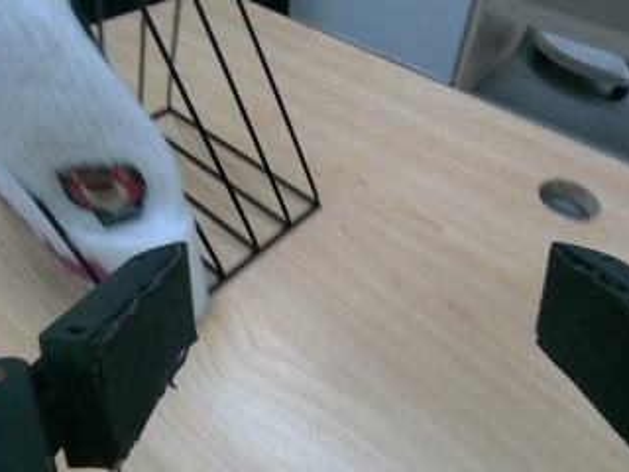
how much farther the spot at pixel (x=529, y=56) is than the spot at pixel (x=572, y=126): 31.0 cm
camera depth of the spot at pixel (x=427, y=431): 22.6 cm
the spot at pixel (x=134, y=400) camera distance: 7.0 cm
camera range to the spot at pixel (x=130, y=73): 44.9 cm
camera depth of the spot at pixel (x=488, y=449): 22.1 cm
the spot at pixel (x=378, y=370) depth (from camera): 24.8 cm
